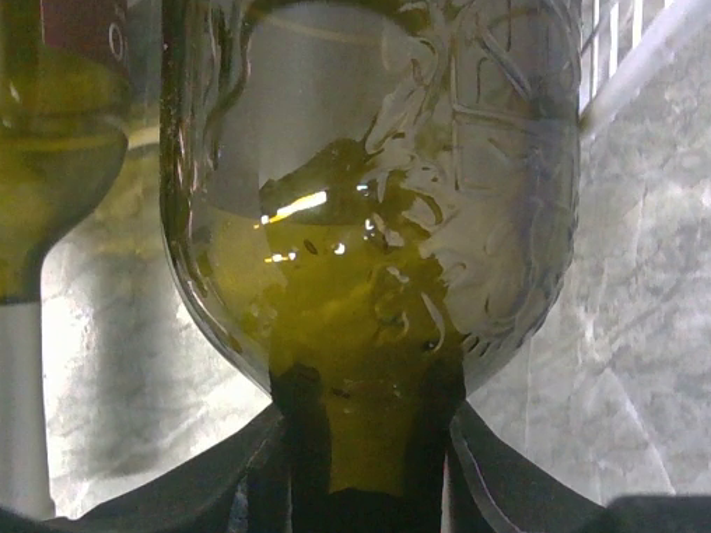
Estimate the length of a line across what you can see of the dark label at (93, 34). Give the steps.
Physical size ~ 1.8 cm
Edge pixels: (42, 34), (125, 34)
Size in the image = 125 - 42 = 83 px
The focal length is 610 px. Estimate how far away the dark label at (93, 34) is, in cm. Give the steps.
Depth = focal length * physical size / size in the image = 610 * 1.8 / 83 = 13.2 cm
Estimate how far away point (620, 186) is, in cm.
17.6
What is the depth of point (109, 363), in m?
0.185
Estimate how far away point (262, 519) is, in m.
0.092
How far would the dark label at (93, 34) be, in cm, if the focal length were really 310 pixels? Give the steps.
Depth = focal length * physical size / size in the image = 310 * 1.8 / 83 = 6.7 cm
